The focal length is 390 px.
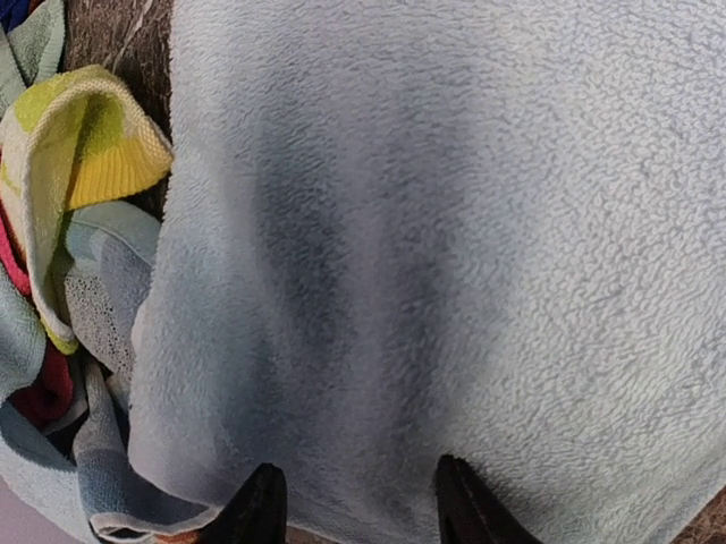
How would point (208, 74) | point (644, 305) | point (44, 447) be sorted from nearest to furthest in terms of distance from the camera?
point (644, 305), point (208, 74), point (44, 447)

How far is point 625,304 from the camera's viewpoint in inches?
2.44

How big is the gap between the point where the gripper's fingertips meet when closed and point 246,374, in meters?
0.043

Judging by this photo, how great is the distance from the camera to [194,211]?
3.89 inches

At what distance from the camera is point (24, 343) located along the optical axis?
4.83 inches

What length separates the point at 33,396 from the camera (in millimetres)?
146

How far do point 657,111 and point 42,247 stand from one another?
180 mm

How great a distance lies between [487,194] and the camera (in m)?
0.072

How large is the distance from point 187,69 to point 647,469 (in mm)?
150

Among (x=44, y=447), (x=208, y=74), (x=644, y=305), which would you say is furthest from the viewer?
(x=44, y=447)

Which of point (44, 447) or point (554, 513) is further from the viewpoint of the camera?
point (44, 447)

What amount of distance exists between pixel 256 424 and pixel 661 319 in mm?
106

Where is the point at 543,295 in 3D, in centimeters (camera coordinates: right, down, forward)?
(3.7, 0.4, 7.0)

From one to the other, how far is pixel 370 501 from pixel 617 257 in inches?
3.72

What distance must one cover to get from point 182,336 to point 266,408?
32mm

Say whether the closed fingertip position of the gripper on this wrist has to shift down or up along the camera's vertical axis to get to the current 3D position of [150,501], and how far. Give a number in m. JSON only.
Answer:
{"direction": "down", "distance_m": 0.046}

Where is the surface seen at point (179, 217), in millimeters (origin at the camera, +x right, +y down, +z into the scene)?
(-48, -16, 100)

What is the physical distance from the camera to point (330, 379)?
0.319 ft

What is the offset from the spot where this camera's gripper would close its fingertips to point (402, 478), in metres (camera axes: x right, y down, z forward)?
(0.011, 0.002, 0.003)

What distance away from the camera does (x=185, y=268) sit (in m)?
0.102

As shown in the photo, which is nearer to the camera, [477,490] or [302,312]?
[477,490]

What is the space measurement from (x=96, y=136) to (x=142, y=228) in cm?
5.0

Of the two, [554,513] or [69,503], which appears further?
[69,503]

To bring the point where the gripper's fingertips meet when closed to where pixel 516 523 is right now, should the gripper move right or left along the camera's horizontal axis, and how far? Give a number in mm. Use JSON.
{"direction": "right", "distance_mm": 29}

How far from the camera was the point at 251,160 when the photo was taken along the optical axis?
9.0 centimetres

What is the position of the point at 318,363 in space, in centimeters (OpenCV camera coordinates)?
(-0.9, 2.3, 9.8)

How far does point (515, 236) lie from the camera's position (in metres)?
0.070
